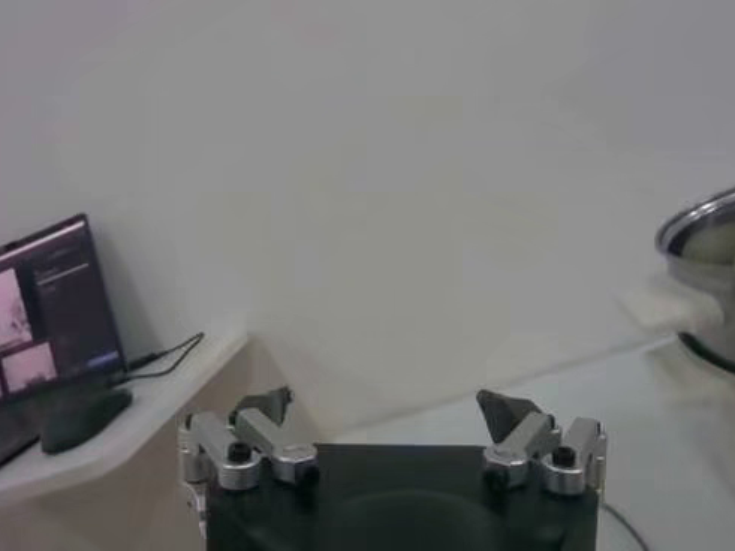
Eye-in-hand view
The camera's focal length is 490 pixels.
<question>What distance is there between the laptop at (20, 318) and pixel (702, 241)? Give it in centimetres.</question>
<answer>Just about 91.7 cm.</answer>
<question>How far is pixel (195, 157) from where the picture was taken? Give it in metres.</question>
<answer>0.716 m from the camera.</answer>
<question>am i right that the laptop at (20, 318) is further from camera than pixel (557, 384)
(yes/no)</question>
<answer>yes</answer>
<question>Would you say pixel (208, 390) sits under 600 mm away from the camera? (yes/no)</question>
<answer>no</answer>
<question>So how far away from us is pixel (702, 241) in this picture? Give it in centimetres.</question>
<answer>Close to 41.9 cm.</answer>
